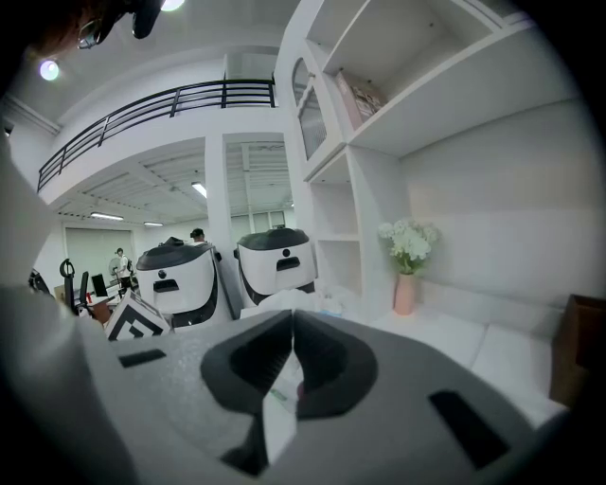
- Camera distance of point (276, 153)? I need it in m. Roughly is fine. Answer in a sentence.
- Measured from the camera, point (276, 153) is 2.34 metres away.
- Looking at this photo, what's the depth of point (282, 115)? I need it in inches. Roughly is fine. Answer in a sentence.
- The camera sees point (282, 115) at a depth of 60 inches.
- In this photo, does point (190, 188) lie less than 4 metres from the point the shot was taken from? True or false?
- true
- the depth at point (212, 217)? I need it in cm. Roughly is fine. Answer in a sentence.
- Along the camera's viewing axis, point (212, 217) is 137 centimetres out.
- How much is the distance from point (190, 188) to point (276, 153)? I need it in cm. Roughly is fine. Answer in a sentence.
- Going straight from point (190, 188) to point (276, 153) covers 219 centimetres.
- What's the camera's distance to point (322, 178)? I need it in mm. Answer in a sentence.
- The depth of point (322, 178) is 537 millimetres.
